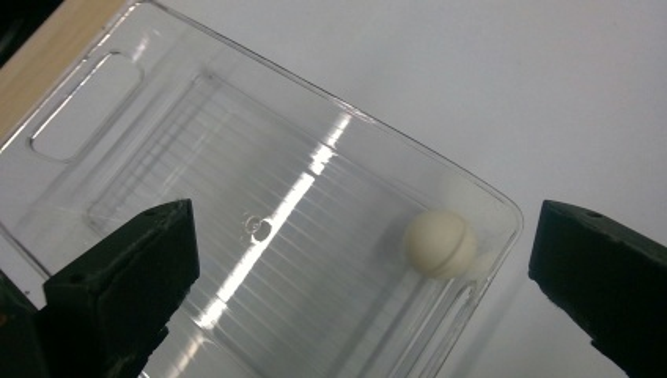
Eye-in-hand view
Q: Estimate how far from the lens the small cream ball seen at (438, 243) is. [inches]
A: Close to 7.1 in.
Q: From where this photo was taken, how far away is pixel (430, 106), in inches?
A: About 9.9 in.
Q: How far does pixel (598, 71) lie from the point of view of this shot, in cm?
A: Looks like 24.0 cm.
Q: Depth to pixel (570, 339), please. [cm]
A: About 20.1 cm.
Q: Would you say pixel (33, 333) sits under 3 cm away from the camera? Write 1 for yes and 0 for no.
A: 0
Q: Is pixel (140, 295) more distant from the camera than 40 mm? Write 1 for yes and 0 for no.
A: 1
